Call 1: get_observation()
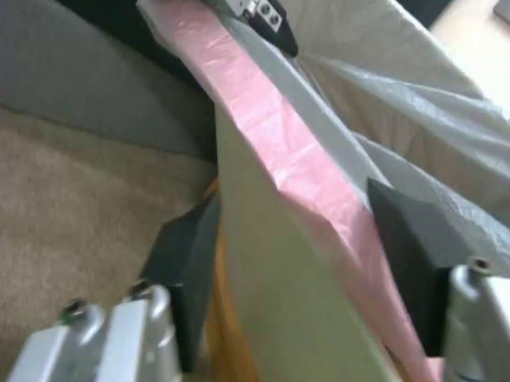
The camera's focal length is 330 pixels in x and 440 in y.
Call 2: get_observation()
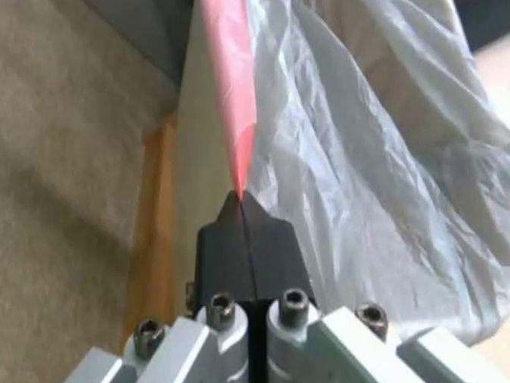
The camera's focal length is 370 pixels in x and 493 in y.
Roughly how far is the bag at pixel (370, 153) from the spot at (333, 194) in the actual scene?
roughly 3.3 cm
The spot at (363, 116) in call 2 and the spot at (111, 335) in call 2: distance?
roughly 48.6 cm
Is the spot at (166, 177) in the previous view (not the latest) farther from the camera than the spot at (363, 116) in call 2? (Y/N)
Y
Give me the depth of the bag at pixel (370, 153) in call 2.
roughly 21.5 cm
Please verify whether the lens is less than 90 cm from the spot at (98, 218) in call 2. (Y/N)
Y
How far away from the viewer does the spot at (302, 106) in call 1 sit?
roughly 15.7 cm
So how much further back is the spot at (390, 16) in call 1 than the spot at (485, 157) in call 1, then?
roughly 4.8 cm
